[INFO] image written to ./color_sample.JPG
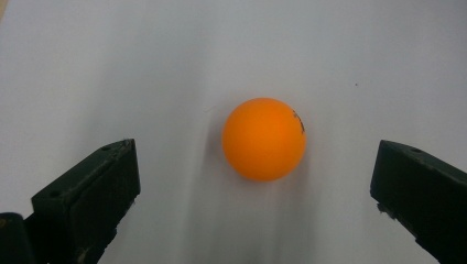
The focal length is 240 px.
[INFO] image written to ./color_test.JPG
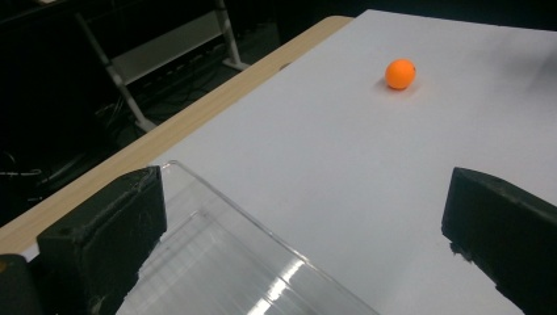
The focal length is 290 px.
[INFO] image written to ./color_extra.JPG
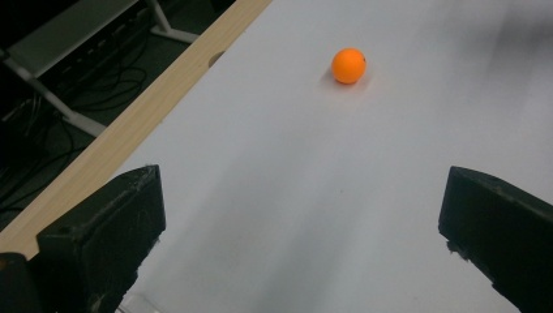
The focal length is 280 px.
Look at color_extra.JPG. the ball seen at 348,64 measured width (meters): 0.04
